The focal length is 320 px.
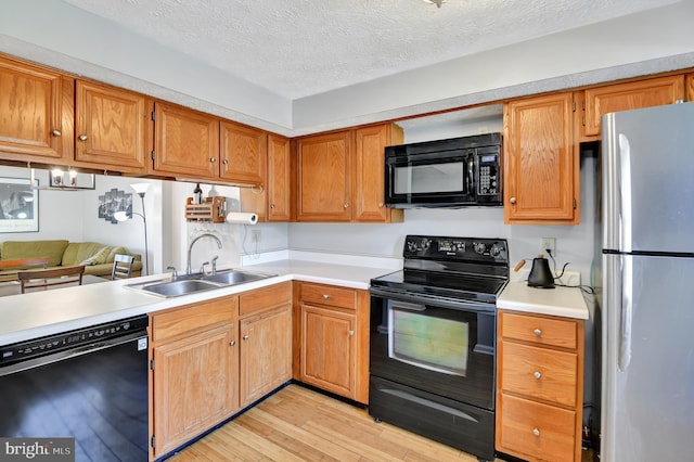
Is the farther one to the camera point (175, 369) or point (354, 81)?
point (354, 81)

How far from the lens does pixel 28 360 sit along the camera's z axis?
1.25 m

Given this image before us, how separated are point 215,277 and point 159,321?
2.62ft

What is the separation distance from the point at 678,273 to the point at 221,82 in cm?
257

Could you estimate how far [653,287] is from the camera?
1305 millimetres

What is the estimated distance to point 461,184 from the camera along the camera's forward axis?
2.12 metres

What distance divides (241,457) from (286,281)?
1.11m

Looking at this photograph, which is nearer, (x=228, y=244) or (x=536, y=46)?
(x=536, y=46)

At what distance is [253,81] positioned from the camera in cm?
231

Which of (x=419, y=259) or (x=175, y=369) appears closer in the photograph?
(x=175, y=369)

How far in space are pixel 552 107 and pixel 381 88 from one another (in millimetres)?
1060

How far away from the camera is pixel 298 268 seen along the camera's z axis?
2729 mm

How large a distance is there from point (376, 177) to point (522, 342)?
147 cm

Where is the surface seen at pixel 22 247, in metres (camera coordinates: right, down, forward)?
(-5.03, 0.26, 4.97)

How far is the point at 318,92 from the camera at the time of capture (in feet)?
8.18

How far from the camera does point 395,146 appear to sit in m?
2.38

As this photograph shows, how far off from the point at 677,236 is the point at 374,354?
1.61 m

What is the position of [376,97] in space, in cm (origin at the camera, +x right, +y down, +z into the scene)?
(21, -94, 225)

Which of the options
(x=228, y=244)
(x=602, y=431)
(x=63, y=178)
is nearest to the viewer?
(x=602, y=431)

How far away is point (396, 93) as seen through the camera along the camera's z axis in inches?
85.5

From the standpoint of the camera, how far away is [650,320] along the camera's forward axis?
51.6 inches

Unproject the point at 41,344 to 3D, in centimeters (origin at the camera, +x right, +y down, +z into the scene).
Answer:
(-121, 45, 127)

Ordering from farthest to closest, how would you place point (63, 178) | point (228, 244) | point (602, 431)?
point (228, 244) > point (63, 178) > point (602, 431)
